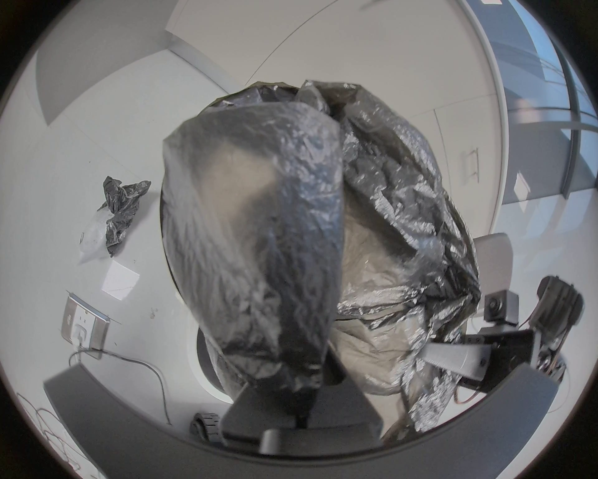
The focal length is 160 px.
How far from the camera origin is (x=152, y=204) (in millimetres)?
295

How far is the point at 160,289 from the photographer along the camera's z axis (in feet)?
0.956

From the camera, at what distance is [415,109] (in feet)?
1.008

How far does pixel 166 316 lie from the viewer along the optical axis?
0.288 m

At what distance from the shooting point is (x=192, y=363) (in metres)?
0.300

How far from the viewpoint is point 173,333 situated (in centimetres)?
29.0

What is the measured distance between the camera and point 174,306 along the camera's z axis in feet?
1.009
